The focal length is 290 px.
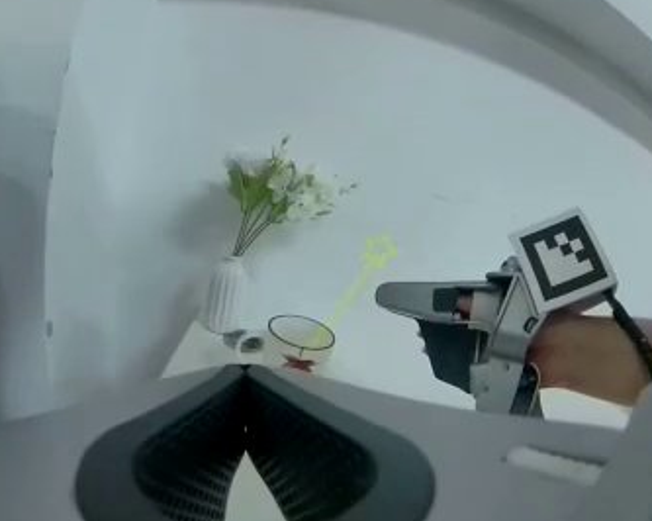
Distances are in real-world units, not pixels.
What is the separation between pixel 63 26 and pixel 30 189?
0.222m

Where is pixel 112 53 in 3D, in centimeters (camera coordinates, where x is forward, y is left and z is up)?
(29.1, 29.8, 30.5)

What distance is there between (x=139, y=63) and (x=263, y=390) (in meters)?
0.554

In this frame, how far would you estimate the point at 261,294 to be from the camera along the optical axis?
52.5 cm

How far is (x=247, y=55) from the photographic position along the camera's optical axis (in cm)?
42.0

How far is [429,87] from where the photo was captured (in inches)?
19.25

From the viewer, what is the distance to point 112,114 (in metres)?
0.340

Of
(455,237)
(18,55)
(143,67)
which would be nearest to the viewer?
(18,55)

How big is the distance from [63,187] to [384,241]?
515mm

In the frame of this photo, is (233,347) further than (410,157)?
No

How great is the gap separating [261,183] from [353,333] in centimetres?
34.2

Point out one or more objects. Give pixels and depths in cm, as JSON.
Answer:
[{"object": "star stick", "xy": [359, 284], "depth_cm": 55.2}]

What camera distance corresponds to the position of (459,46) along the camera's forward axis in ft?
1.574

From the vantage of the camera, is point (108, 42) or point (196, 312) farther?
point (196, 312)

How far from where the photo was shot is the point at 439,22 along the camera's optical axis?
1.519ft

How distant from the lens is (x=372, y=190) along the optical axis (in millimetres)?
515

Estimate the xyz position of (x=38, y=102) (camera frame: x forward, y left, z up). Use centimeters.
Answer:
(21.7, 34.5, 19.2)

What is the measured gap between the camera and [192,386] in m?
0.087
